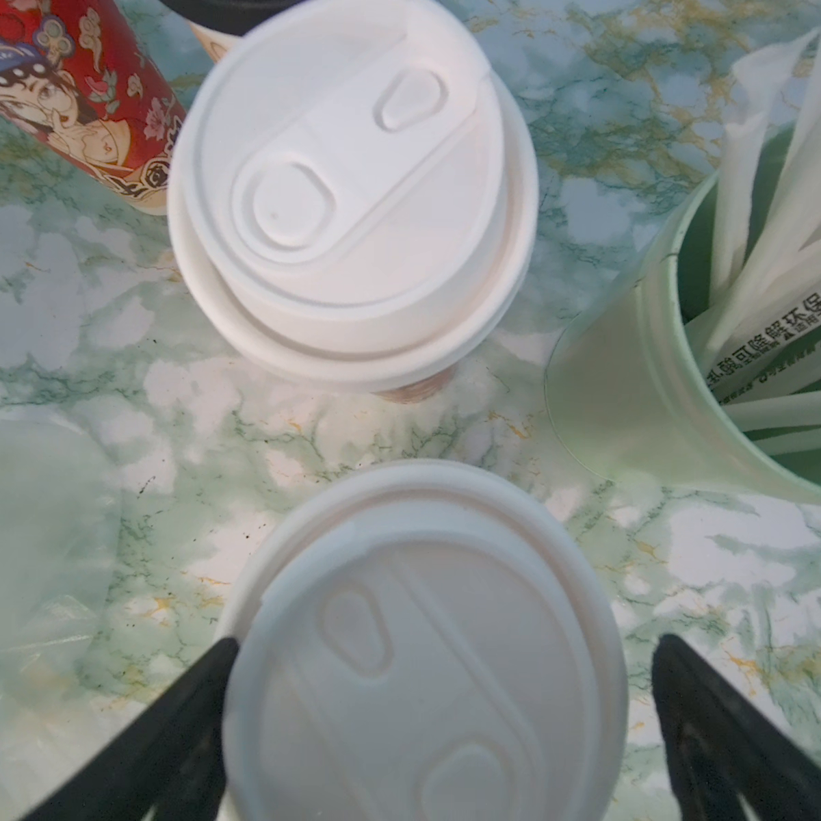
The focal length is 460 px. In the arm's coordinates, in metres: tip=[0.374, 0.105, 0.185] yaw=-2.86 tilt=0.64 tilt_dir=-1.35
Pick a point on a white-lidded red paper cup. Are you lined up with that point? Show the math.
White-lidded red paper cup: pixel (421, 717)
Where the gripper would land if lowered straight down: (438, 663)
Offset right in the image: about -0.004 m
Offset up in the image: about -0.005 m
Image right, in the arm's axes = (cos(yaw), sin(yaw)) = (cos(-2.86), sin(-2.86)) = (-0.961, -0.278)
Image up, in the arm's axes = (-sin(yaw), cos(yaw)) = (0.278, -0.961)
Move = offset right * image right + offset up * image up = -0.004 * (-0.961, -0.278) + (-0.005) * (0.278, -0.961) = (0.002, 0.006) m
New position = tip + move = (0.374, 0.105) + (0.002, 0.006) = (0.376, 0.111) m
Length of the move = sqrt(0.002^2 + 0.006^2) = 0.006 m
Lined up (within 0.02 m)? 0.006 < 0.02, so yes
